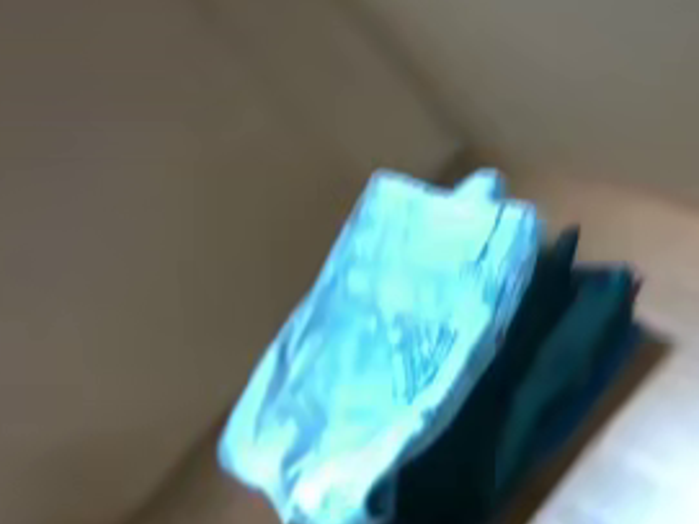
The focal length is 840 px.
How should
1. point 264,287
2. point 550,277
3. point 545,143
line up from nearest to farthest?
point 550,277, point 545,143, point 264,287

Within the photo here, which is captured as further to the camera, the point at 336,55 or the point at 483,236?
the point at 336,55

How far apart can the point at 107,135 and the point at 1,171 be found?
0.089m

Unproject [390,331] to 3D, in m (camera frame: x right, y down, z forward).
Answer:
(0.033, 0.052, 0.623)

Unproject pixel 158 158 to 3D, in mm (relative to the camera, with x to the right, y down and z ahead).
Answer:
(-167, -92, 800)

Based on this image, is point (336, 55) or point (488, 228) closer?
point (488, 228)

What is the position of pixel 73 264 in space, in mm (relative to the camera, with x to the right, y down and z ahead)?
(-239, 4, 792)

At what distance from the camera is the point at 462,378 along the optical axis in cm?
54.9

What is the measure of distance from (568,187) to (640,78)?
0.231 metres

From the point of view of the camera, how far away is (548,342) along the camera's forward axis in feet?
1.864

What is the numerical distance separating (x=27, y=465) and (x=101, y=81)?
1.175 ft

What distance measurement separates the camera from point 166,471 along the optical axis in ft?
2.873

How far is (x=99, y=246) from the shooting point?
0.797 m

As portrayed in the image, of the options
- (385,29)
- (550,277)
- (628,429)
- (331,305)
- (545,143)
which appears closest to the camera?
(628,429)

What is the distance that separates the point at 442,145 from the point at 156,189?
30.1 cm

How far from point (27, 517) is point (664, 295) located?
624mm

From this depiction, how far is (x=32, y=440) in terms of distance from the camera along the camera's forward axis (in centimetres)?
81.6

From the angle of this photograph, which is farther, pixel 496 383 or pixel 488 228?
pixel 488 228

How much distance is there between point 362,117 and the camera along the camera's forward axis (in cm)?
86.9

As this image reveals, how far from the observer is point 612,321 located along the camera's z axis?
55.1cm

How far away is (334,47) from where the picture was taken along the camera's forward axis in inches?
32.86

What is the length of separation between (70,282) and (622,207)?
1.609 feet

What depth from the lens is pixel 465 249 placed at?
61.5 centimetres
